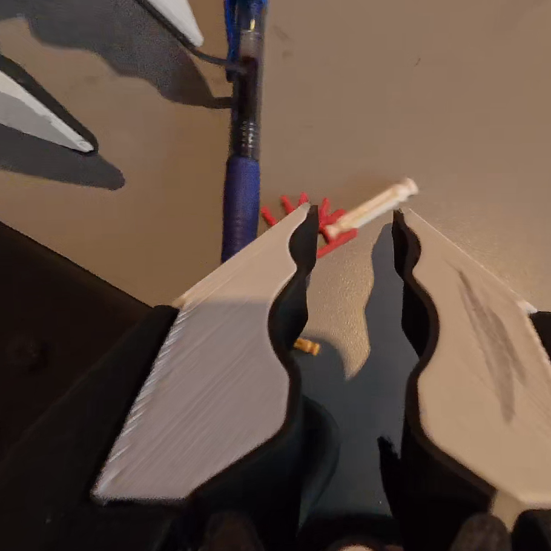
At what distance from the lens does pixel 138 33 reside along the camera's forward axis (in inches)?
7.48

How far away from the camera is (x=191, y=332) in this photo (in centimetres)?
9.3

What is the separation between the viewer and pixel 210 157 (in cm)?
17.7

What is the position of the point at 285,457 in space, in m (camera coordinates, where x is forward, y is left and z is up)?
(0.071, -0.002, -0.026)

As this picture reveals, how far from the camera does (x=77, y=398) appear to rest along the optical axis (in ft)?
0.272

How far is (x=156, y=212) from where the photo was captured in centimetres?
17.8

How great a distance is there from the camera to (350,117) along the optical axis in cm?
17.0

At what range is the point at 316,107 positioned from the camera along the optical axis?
0.568ft

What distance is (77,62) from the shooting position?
192mm

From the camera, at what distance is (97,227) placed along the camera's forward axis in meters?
0.180
